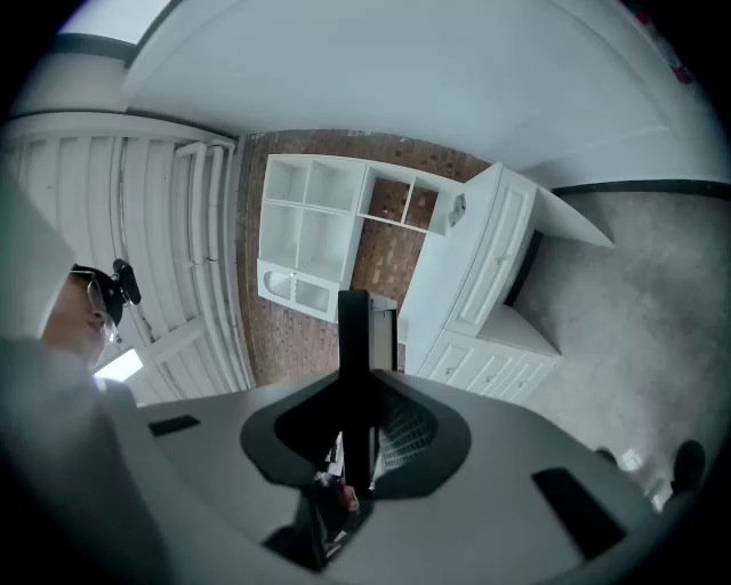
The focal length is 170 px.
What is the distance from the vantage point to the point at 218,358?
1750 mm

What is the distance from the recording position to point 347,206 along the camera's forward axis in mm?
1050

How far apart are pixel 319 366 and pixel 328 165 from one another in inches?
74.86

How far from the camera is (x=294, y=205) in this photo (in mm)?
927

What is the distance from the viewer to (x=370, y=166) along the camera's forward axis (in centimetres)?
77.4

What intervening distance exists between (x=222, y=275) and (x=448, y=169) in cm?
216.1

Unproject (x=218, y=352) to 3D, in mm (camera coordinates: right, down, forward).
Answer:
(-1804, 791, 1691)

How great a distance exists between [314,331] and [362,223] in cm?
113.2

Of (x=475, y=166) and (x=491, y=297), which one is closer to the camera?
(x=491, y=297)

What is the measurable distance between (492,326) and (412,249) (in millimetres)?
688

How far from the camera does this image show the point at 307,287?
1134 millimetres

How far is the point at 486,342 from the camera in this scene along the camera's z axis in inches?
23.39

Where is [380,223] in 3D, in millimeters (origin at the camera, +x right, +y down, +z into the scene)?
(110, -441, 1122)

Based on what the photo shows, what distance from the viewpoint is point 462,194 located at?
2.219 feet

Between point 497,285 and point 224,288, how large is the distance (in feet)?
7.244

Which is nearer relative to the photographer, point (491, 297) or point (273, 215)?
point (491, 297)

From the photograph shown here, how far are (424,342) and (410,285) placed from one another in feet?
1.842

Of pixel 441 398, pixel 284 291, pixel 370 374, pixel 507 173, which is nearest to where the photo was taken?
pixel 441 398

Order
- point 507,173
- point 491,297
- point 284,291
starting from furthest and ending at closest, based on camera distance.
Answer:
point 284,291 > point 491,297 > point 507,173

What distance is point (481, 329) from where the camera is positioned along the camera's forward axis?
2.098ft

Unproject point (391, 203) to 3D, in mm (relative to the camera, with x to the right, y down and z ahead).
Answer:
(174, -556, 1060)

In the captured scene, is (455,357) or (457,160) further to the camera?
(457,160)

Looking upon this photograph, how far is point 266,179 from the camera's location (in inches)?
34.83
